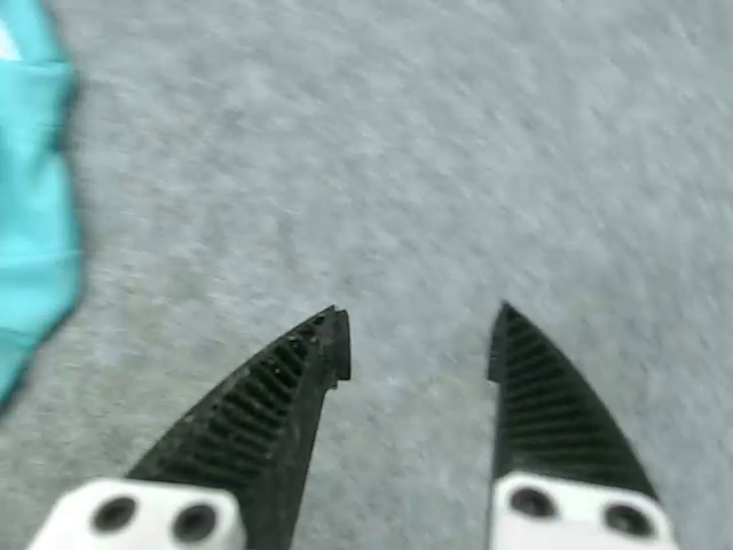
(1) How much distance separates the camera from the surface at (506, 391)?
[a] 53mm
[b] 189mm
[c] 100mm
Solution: [c] 100mm
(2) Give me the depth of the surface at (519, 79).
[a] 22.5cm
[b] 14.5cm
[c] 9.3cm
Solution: [a] 22.5cm
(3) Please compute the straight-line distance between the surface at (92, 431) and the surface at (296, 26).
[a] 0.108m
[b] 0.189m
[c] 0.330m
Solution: [b] 0.189m
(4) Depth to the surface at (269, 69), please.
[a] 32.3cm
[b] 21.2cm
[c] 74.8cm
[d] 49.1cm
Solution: [b] 21.2cm
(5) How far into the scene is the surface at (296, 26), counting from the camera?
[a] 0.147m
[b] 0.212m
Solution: [b] 0.212m
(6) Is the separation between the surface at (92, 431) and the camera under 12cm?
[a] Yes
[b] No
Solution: [b] No
